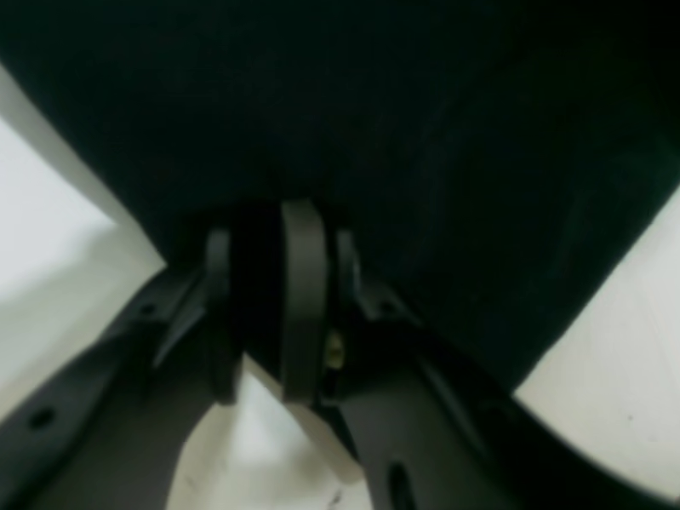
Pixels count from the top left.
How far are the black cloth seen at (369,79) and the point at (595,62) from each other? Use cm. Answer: 7.8 cm
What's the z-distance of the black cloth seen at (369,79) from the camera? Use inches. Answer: 5.2 in
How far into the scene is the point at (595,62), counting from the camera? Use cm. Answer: 15.9 cm
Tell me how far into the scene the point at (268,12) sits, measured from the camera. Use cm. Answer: 12.0 cm
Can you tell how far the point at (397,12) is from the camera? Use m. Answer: 0.134 m
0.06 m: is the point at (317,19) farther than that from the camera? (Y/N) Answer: Y
